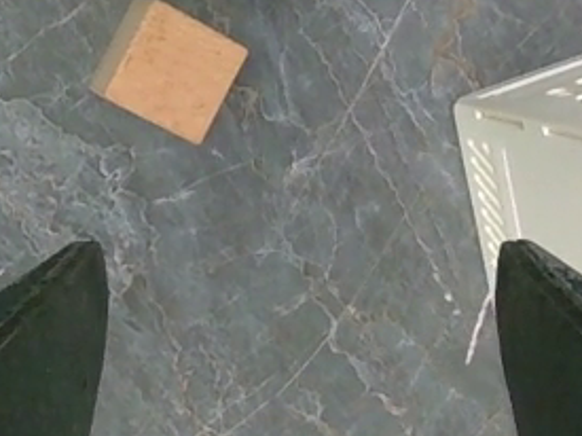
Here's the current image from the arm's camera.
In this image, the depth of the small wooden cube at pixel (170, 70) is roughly 24.2 centimeters.
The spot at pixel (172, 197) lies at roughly 28.2 centimeters from the camera.
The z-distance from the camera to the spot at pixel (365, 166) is 30.3 centimeters.
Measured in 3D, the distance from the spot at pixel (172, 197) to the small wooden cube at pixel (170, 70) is 5.2 centimeters.
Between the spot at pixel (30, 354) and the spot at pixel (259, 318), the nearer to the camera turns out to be the spot at pixel (30, 354).
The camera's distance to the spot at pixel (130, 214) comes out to 27.8 centimeters.
